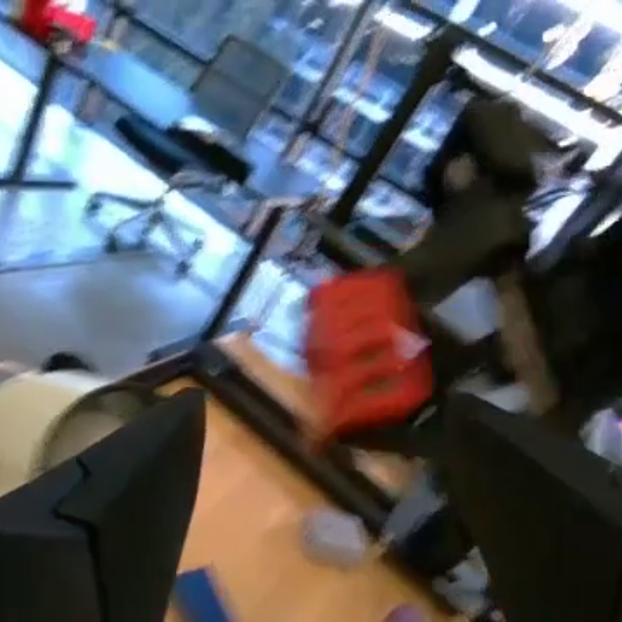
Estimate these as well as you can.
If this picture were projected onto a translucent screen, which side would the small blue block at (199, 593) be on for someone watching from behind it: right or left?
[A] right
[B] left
A

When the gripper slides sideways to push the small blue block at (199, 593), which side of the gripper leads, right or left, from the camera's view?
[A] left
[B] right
A

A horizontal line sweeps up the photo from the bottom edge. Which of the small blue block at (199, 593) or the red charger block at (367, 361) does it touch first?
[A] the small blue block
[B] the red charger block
A

